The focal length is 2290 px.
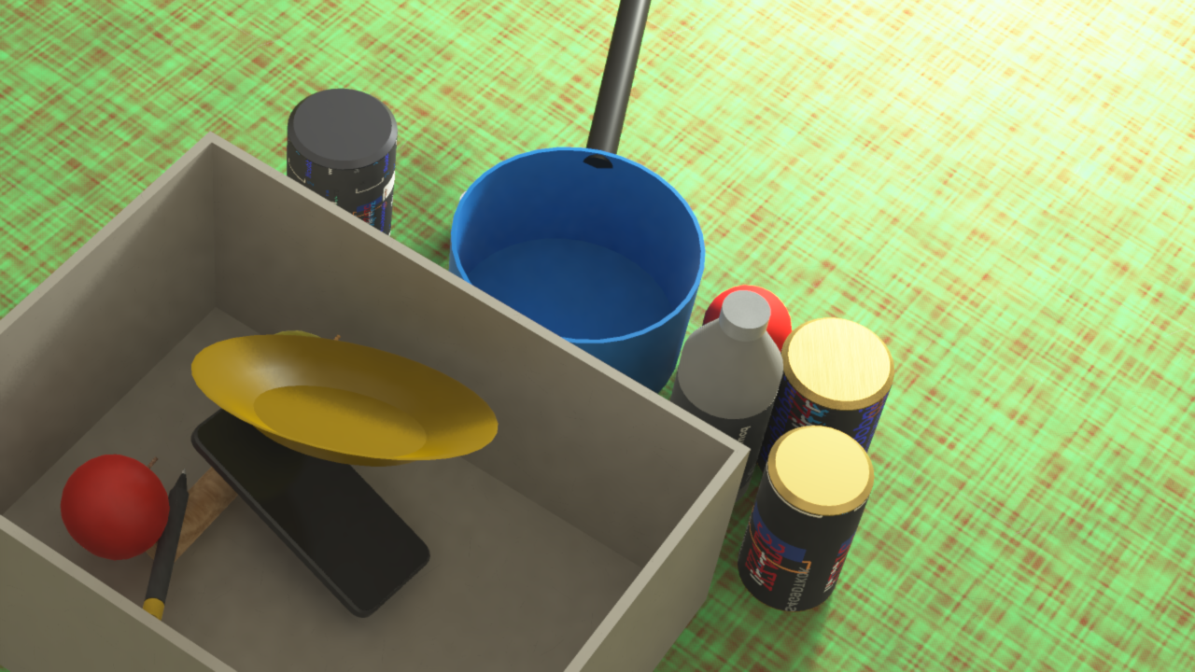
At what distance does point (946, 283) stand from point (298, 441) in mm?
595

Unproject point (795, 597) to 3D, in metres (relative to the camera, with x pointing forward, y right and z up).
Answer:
(1.456, 0.126, -0.167)

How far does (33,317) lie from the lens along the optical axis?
4.433 ft

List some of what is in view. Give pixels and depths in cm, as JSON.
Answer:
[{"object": "can", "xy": [831, 382], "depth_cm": 145.3}]

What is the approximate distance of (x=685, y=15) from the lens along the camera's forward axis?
70.89 inches

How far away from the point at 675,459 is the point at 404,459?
0.193m

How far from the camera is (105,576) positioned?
142.9 centimetres

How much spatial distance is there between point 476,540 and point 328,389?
0.162 metres

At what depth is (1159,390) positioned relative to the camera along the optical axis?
1623mm

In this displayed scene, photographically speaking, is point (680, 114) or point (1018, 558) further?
point (680, 114)

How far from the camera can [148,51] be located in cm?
171.0

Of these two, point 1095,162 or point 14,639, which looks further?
point 1095,162

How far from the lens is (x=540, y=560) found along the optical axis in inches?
57.98

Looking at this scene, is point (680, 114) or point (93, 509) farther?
point (680, 114)

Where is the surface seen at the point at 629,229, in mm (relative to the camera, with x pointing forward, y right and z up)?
(1614, 23, 75)

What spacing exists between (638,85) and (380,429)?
0.503 m

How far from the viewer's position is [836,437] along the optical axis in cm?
141.2

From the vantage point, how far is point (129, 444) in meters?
1.490
